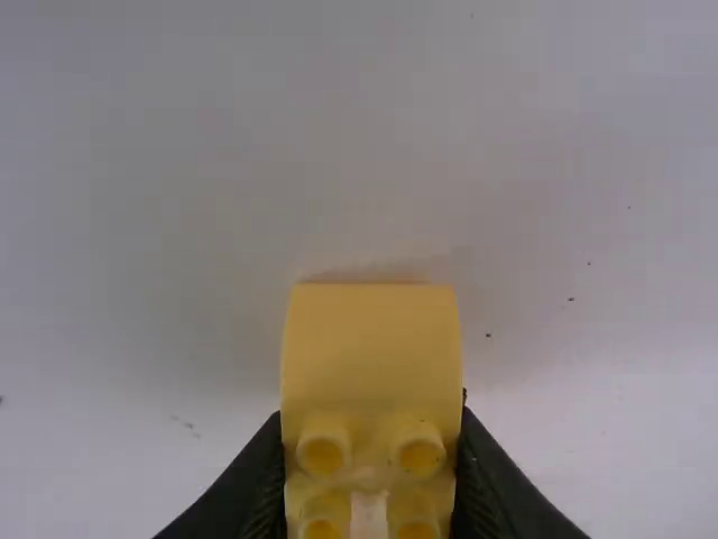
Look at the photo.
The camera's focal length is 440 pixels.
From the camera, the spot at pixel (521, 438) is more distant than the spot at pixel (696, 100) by 58 millimetres.
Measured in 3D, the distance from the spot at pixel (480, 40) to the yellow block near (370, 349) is 55 millimetres.
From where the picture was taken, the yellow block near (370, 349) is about 80 millimetres away.
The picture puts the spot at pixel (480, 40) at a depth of 69 millimetres.
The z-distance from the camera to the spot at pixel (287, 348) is 80 millimetres.
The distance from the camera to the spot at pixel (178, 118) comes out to 69 millimetres.
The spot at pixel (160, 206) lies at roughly 76 millimetres from the camera.
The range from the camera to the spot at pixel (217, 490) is 61 millimetres.
